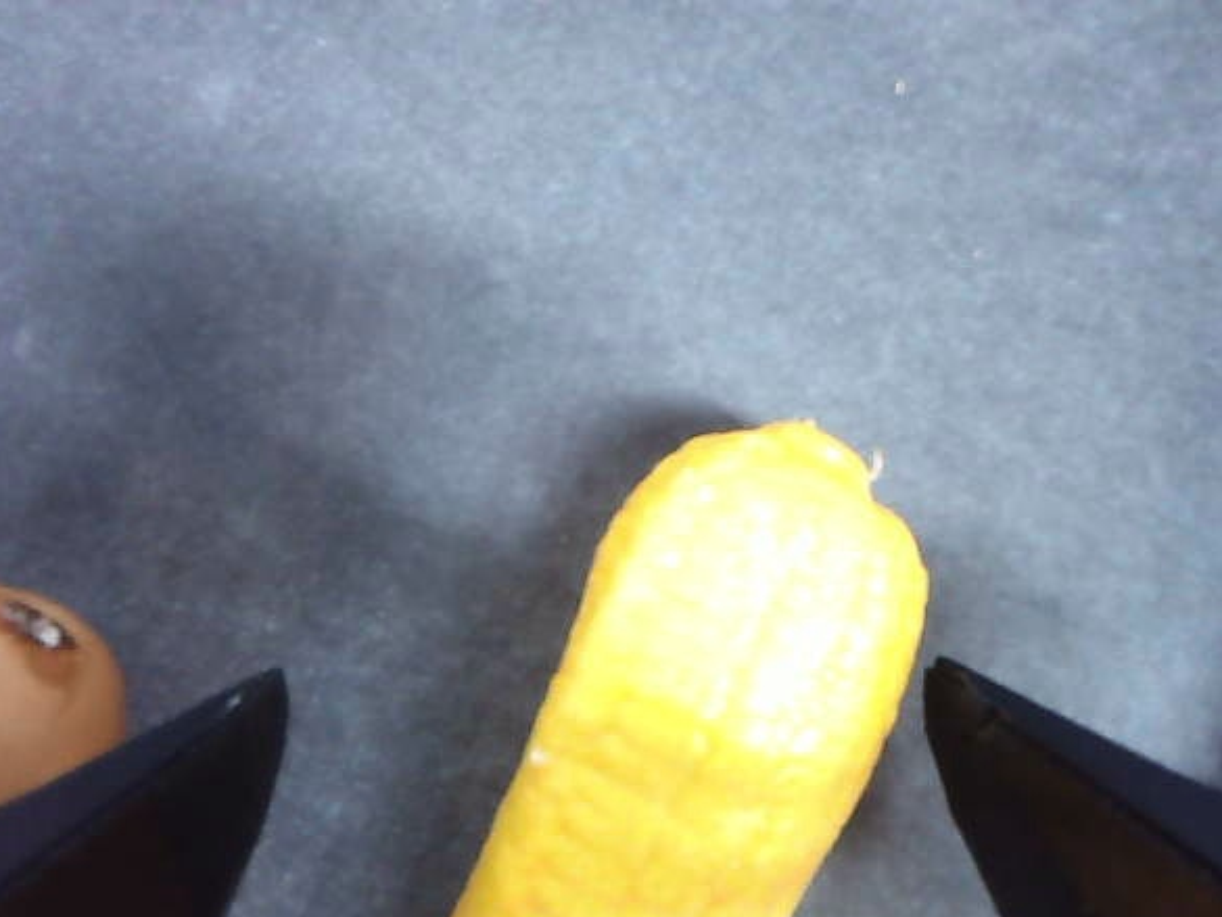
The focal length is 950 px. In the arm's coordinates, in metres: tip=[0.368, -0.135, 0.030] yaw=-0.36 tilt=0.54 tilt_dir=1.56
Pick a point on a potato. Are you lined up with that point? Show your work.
Potato: pixel (9, 700)
Spot straight below the gripper: (608, 694)
Offset right in the picture ≈ -0.071 m
Offset up in the picture ≈ 0.000 m
Picture right, in the arm's axes = (cos(yaw), sin(yaw)) = (cos(-0.36), sin(-0.36)) = (0.936, -0.352)
Picture up, in the arm's axes = (-sin(yaw), cos(yaw)) = (0.352, 0.936)
Move = offset right * picture right + offset up * picture up = -0.071 * (0.936, -0.352) + 0.000 * (0.352, 0.936) = (-0.066, 0.025) m
Goal = tip + move = (0.368, -0.135) + (-0.066, 0.025) = (0.302, -0.110) m
Length of the move = sqrt((-0.066)^2 + 0.025^2) = 0.071 m
Lined up (within 0.02 m)? 0.071 >= 0.02, so no
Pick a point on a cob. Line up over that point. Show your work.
Cob: pixel (709, 713)
Spot straight below the gripper: (608, 694)
Offset right in the picture ≈ 0.016 m
Offset up in the picture ≈ 0.000 m
Picture right, in the arm's axes = (cos(yaw), sin(yaw)) = (cos(-0.36), sin(-0.36)) = (0.936, -0.352)
Picture up, in the arm's axes = (-sin(yaw), cos(yaw)) = (0.352, 0.936)
Move = offset right * picture right + offset up * picture up = 0.016 * (0.936, -0.352) + 0.000 * (0.352, 0.936) = (0.015, -0.006) m
Goal = tip + move = (0.368, -0.135) + (0.015, -0.006) = (0.383, -0.141) m
Length of the move = sqrt(0.015^2 + (-0.006)^2) = 0.016 m
Lined up to begin with (within 0.02 m)? 0.016 < 0.02, so yes
